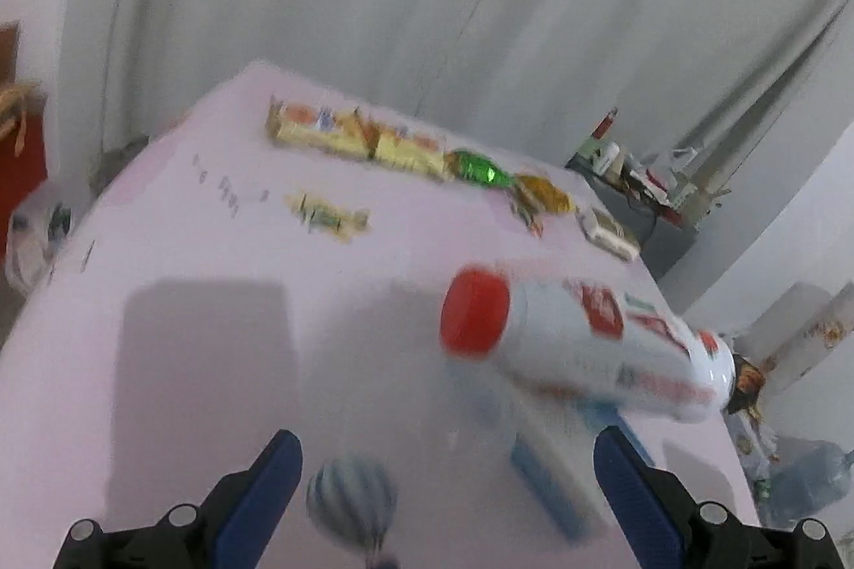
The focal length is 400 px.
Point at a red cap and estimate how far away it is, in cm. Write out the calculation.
Pixel: (474, 314)
Endpoints: (469, 355), (480, 267)
Size in pixels = sqrt((480 - 469)^2 + (355 - 267)^2) = 89 px
Real size: about 3.8 cm
Distance = focal length * real size / size in pixels = 400 * 3.8 / 89 = 17.1 cm
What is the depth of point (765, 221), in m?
1.054
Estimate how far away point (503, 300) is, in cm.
16.7
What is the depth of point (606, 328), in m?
0.176
